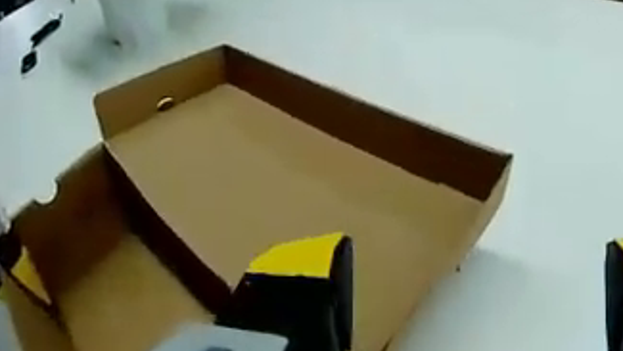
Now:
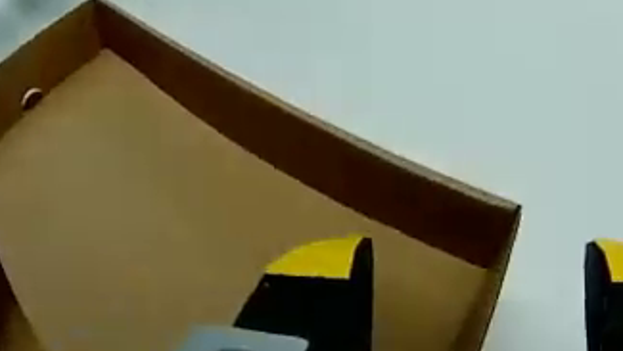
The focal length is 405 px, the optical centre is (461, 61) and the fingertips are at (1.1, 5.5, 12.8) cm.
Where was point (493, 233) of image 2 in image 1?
[490, 174]
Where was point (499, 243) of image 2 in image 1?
[493, 183]
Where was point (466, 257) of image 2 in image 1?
[468, 192]
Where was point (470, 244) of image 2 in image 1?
[473, 183]
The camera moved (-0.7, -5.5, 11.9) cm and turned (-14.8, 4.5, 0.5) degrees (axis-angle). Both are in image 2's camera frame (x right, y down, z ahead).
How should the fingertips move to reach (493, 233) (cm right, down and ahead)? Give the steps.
Same point in image 1: (490, 174)
Lens distortion: small
Corrected for the turn = (490, 174) rotated by (14.8, -4.5, -0.5) degrees = (458, 66)
Parallax in y = 66 - 233 = -167 px
Pixels from centre = 66 - 61 = 5 px
Depth = (focal length * move down - pixels from centre * move ahead) / parallax = (405 * (-5.5) - 5 * 11.9) / (-167) = (-2227.5 - 59.5) / (-167) = -2287 / (-167) = 13.7 cm
Right of the camera ~ 1.2 cm
Down from the camera ~ 6.2 cm
Offset = (right, down, depth) - fingertips = (1.2, 6.2, 13.7) - (1.1, 5.5, 12.8) = (0.1, 0.7, 0.9) cm
Between the fingers? maybe
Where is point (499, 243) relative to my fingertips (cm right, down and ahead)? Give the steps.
Same point in image 1: (493, 183)
Lens distortion: large, but it mostly cancels out here
Corrected for the turn = (493, 183) rotated by (14.8, -4.5, -0.5) degrees = (461, 75)
Parallax in y = 75 - 243 = -168 px
Pixels from centre = 75 - 61 = 14 px
Depth = (focal length * move down - pixels from centre * move ahead) / parallax = (405 * (-5.5) - 14 * 11.9) / (-168) = (-2227.5 - 166.6) / (-168) = -2394.1 / (-168) = 14.3 cm
Right of the camera ~ 1.5 cm
Down from the camera ~ 6.9 cm
Offset = (right, down, depth) - fingertips = (1.5, 6.9, 14.3) - (1.1, 5.5, 12.8) = (0.4, 1.4, 1.5) cm
Between the fingers? no
